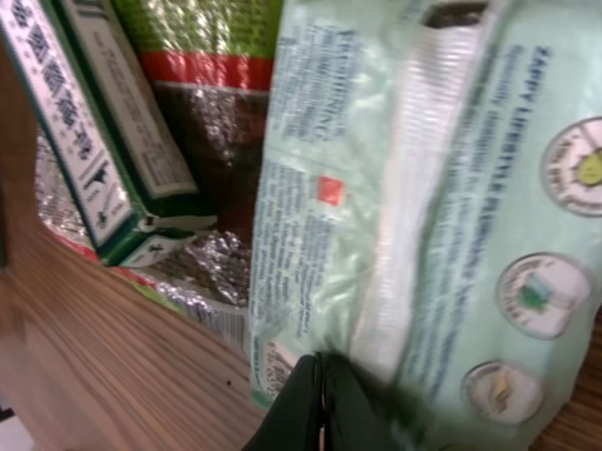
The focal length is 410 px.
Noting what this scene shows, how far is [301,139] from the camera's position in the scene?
3.35 inches

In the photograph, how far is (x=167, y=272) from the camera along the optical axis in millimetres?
138

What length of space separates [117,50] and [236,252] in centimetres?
6.7

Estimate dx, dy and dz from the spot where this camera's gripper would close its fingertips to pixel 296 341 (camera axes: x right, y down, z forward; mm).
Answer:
(-6, -8, 0)

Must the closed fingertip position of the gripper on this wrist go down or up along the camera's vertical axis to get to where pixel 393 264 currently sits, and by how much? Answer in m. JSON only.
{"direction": "up", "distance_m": 0.027}

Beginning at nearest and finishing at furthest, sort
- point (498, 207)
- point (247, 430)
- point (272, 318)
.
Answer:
point (498, 207)
point (272, 318)
point (247, 430)

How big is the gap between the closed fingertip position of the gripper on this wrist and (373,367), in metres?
0.019

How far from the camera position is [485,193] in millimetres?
62

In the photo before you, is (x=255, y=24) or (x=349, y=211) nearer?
(x=349, y=211)

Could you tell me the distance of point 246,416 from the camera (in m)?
0.172

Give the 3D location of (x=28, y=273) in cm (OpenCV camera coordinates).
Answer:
(-23.1, 4.1, 35.6)

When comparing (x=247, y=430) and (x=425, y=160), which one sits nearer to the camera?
(x=425, y=160)

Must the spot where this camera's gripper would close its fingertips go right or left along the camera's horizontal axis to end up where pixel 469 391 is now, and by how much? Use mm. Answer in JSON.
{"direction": "right", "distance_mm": 25}

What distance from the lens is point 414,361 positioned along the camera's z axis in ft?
0.244

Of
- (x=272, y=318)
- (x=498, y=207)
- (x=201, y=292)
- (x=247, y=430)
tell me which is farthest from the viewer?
(x=247, y=430)

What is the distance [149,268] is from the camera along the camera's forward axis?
0.141 metres

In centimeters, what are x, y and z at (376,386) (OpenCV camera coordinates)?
(1.5, 3.2, 8.0)

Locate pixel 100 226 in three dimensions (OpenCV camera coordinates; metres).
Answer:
(-0.057, 0.000, 0.119)

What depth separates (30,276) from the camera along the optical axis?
35.5 centimetres

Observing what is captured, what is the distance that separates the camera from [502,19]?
5.7 cm

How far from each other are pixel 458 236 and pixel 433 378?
0.027 metres

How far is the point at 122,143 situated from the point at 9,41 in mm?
61

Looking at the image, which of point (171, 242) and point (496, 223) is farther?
point (171, 242)

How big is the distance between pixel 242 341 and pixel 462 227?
0.296ft

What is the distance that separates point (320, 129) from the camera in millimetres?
82

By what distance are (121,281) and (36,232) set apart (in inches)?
5.35

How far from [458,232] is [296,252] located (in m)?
0.037
